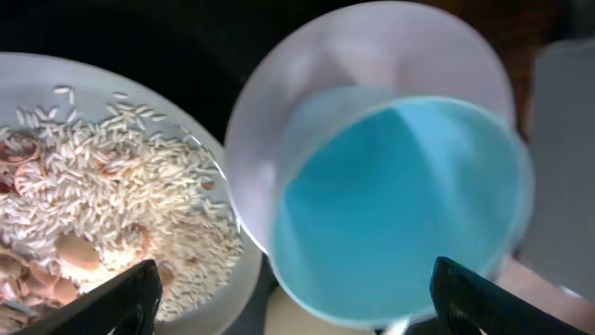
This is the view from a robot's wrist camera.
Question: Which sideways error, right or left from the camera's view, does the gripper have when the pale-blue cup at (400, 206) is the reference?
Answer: left

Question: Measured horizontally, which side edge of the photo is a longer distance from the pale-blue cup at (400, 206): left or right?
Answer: left

